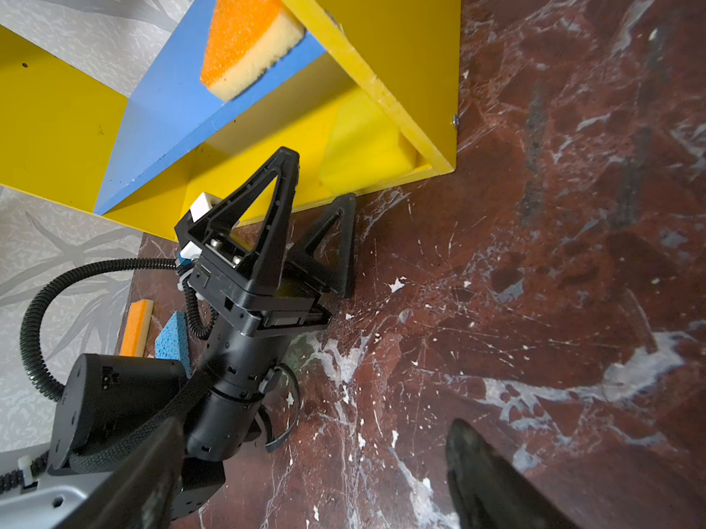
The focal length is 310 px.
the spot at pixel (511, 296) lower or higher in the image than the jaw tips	Higher
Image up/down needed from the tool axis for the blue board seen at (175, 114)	Up
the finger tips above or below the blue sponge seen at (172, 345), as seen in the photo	Below
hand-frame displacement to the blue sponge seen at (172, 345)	Left 200 mm, down 233 mm and forward 297 mm
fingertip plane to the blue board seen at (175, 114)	246 mm
